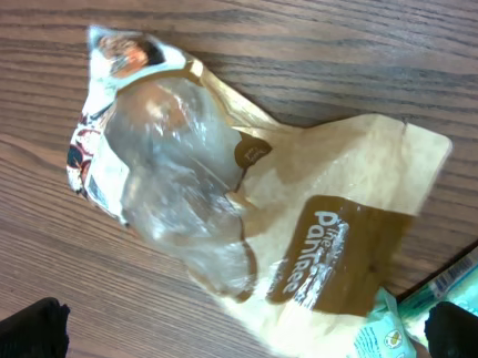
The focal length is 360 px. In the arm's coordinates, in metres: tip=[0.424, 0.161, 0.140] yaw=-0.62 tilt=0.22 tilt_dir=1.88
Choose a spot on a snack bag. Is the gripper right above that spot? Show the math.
Snack bag: at (280, 204)
Spot straight below the gripper: (288, 205)
Error right in the picture ≈ -0.005 m
Error up in the picture ≈ 0.000 m
Picture right, in the arm's axes = (cos(yaw), sin(yaw)) = (cos(-0.62), sin(-0.62)) = (0.814, -0.581)
Picture up, in the arm's axes = (-sin(yaw), cos(yaw)) = (0.581, 0.814)
Move = error right × picture right + error up × picture up = -0.005 × (0.814, -0.581) + 0.000 × (0.581, 0.814) = (-0.004, 0.003) m
Goal = tip + move = (0.424, 0.161) + (-0.004, 0.003) = (0.420, 0.164) m
Length of the move = √((-0.004)² + 0.003²) = 0.005 m
Lined up (within 0.02 m)? 0.005 < 0.02, so yes
